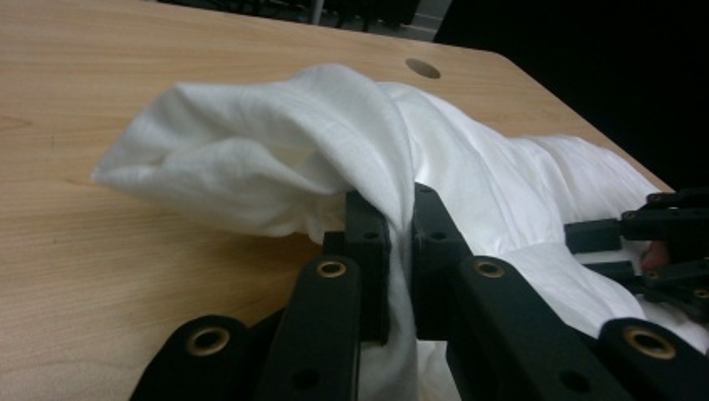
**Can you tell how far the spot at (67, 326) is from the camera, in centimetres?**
around 14.7 centimetres

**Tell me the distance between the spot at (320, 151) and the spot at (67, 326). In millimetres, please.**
around 134 millimetres

